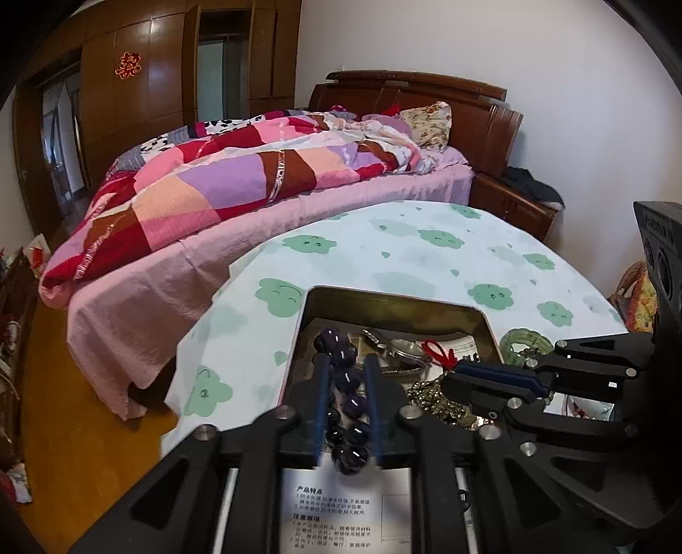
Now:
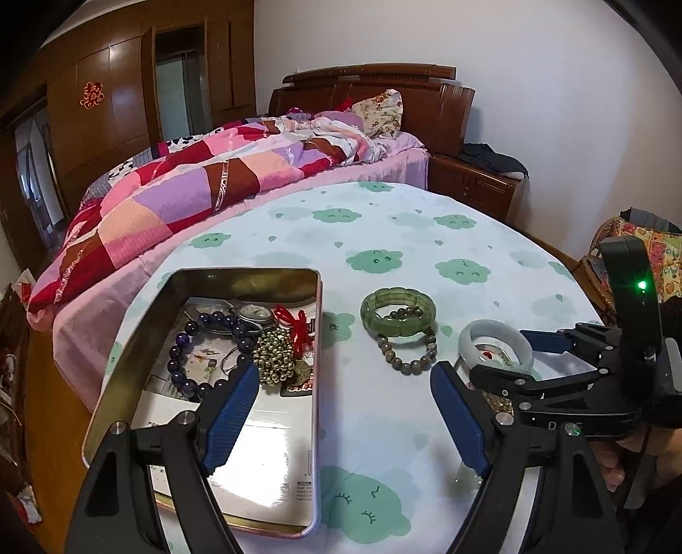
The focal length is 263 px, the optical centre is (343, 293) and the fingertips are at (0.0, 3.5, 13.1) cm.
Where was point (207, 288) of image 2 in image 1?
[339, 310]
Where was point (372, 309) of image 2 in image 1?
[510, 349]
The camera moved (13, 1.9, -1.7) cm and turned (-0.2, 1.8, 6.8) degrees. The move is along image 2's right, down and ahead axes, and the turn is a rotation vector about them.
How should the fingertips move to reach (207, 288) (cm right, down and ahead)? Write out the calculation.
Match in image 1: (339, 310)
Lens distortion: too large to triangulate
Depth by eye ~ 23.3 cm
Right of the camera ~ -13.4 cm
Down from the camera ~ -0.5 cm
Offset = (right, down, depth) - fingertips = (-13.4, -0.5, 23.3) - (0.0, 3.5, 13.1) = (-13.4, -4.0, 10.2) cm
Between the fingers? no
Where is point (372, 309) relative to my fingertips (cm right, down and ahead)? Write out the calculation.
Match in image 1: (510, 349)
Lens distortion: too large to triangulate
Depth by eye ~ 22.9 cm
Right of the camera = (x - centre x) * depth / focal length = (372 - 343) * 22.9 / 263 = 2.5 cm
Down from the camera = (y - centre y) * depth / focal length = (309 - 293) * 22.9 / 263 = 1.4 cm
Offset = (right, down, depth) - fingertips = (2.5, 1.4, 22.9) - (0.0, 3.5, 13.1) = (2.5, -2.1, 9.8) cm
Between the fingers? no
